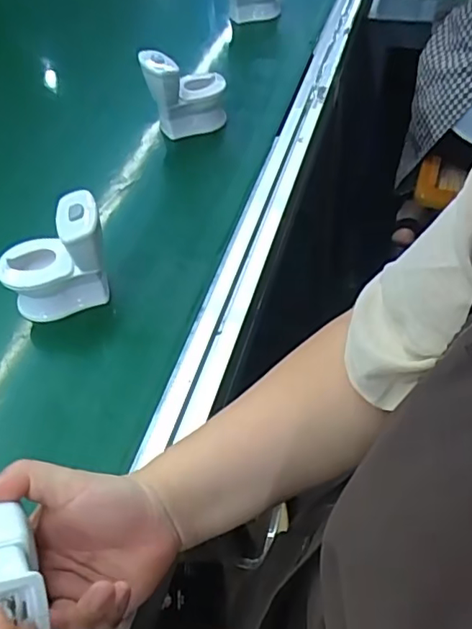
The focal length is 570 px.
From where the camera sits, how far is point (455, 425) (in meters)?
0.25

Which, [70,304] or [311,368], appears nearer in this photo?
[311,368]

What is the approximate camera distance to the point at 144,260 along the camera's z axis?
619 millimetres

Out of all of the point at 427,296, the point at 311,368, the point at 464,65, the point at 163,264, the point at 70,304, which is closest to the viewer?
the point at 427,296

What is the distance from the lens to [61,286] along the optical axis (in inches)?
21.30

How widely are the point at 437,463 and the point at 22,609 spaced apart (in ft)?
0.66

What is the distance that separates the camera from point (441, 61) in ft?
3.33

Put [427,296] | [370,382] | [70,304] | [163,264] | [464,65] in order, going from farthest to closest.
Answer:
[464,65] > [163,264] > [70,304] > [370,382] > [427,296]

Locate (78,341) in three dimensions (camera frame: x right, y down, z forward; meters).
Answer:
(-0.149, 0.026, 0.547)

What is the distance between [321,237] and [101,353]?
1.08m

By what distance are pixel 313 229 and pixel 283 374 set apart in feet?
3.73

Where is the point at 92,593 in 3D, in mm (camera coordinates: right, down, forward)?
(-79, 154, 307)

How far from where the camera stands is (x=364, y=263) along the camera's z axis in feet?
5.45

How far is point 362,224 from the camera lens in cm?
155.2

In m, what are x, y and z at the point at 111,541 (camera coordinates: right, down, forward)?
(-0.077, 0.139, 0.343)

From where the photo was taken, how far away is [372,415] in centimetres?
38.4

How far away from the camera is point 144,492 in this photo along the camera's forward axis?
1.170ft

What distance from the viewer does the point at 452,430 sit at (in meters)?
0.25

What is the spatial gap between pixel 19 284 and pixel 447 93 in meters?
0.84

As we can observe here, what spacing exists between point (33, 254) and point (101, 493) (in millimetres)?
279

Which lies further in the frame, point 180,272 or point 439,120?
point 439,120

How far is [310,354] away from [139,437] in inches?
6.44

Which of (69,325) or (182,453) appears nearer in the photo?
(182,453)
